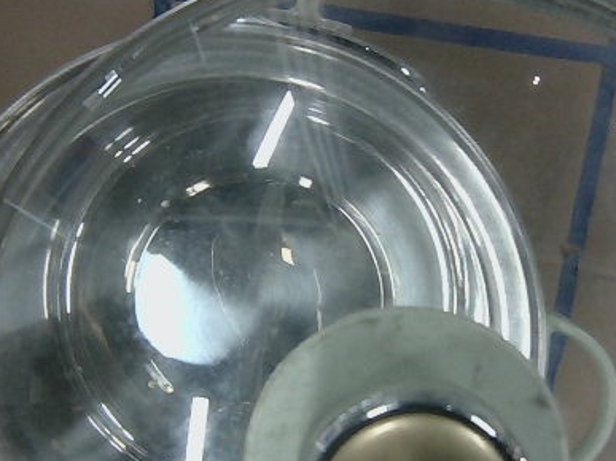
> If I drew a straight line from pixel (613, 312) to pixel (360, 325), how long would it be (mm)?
roughly 295 millimeters
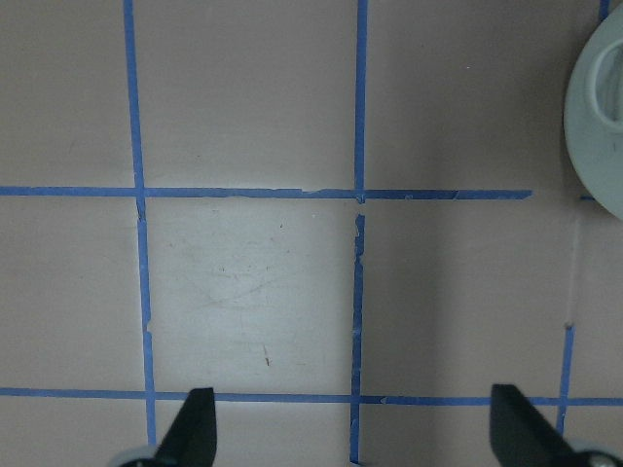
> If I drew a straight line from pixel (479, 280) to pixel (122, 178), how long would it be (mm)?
roughly 403 millimeters
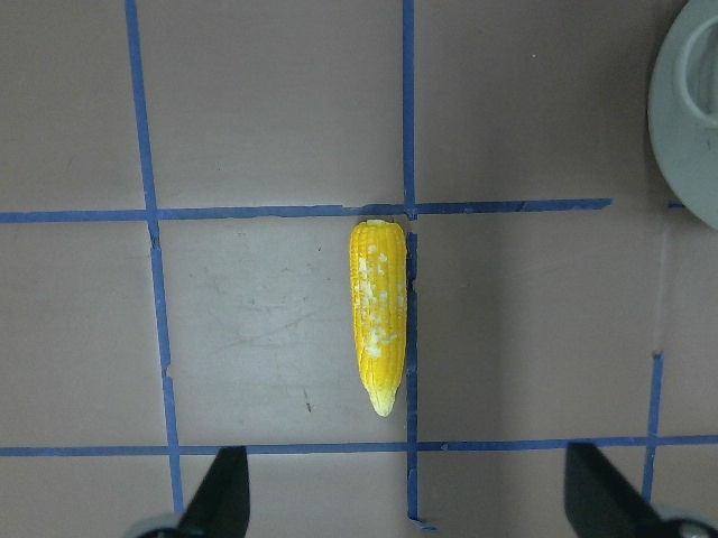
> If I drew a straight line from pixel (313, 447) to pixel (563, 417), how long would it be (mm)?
roughly 249 millimeters
